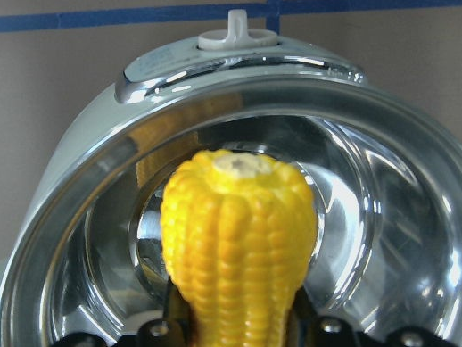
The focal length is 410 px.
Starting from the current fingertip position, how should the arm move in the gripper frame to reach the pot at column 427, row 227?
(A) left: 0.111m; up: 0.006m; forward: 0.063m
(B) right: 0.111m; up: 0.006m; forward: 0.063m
B
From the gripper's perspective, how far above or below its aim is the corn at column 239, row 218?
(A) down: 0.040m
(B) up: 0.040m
B
